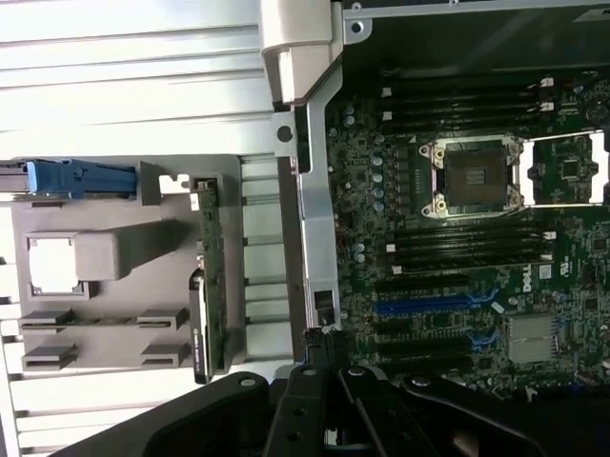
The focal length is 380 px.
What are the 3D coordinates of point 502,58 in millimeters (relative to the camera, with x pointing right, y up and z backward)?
(161, 141, -300)

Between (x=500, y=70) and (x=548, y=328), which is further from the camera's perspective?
(x=548, y=328)

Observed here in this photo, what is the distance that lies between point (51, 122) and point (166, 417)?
37.3 centimetres

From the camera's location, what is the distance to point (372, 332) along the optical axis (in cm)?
36.0

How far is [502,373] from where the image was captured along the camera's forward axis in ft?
1.20

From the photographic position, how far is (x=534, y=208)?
0.35 m

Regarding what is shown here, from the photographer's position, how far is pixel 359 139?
13.37 inches

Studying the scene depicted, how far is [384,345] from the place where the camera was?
0.36 m

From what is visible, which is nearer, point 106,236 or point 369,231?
point 106,236

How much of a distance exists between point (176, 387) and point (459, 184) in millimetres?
343

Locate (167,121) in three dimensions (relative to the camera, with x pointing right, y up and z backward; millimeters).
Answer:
(-130, 106, -355)

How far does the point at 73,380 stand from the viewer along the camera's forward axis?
0.38 m

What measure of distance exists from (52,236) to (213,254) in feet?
0.55

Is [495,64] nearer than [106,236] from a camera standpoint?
No

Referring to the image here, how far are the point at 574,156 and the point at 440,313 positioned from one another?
0.19 m

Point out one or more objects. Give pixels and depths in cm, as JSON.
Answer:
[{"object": "holder", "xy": [115, 253], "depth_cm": 22.2}, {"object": "gpu", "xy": [207, 276], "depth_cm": 29.1}, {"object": "motherboard", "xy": [457, 238], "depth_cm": 35.0}]

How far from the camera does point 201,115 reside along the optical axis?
13.96 inches

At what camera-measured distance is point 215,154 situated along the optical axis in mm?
353
